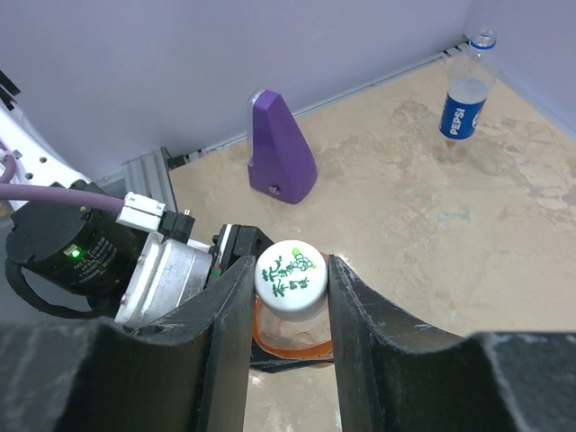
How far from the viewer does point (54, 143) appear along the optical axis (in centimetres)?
66.6

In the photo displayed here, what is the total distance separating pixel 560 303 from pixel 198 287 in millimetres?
531

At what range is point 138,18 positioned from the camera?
0.555m

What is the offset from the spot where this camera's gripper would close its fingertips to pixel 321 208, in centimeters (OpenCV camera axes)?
(4.9, -4.1, 48.2)

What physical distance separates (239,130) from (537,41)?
1.998 ft

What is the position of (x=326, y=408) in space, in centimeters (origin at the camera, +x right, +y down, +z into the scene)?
(4.1, 24.9, 46.9)

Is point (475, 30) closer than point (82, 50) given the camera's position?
No

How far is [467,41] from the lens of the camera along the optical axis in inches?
32.32

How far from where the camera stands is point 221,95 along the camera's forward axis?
0.720 meters

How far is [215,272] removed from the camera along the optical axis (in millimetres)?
217

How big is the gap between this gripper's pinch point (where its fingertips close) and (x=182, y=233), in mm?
61

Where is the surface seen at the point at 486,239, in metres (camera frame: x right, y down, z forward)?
(0.300, 0.029, 0.551)

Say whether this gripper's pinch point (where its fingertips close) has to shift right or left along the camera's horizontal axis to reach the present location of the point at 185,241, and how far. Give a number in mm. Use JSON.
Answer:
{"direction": "left", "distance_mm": 53}

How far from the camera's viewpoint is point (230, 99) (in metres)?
0.735

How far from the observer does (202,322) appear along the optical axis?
8.0cm

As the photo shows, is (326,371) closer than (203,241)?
Yes

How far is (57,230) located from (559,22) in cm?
78.9

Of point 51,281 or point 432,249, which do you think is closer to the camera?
point 51,281

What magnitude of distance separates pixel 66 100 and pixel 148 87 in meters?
0.139

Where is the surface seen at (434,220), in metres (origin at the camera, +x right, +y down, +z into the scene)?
(0.230, -0.002, 0.583)

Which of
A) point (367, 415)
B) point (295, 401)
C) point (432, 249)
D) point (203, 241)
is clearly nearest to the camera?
point (367, 415)

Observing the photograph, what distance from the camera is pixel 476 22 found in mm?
768

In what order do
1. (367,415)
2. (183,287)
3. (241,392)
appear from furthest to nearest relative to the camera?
(183,287)
(241,392)
(367,415)

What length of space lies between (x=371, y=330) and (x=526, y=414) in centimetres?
4.5

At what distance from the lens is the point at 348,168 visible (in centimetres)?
66.6

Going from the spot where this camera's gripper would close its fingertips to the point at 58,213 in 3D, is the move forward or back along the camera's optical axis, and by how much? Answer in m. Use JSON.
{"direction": "forward", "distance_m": 0.061}

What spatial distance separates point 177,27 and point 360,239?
46.8 centimetres
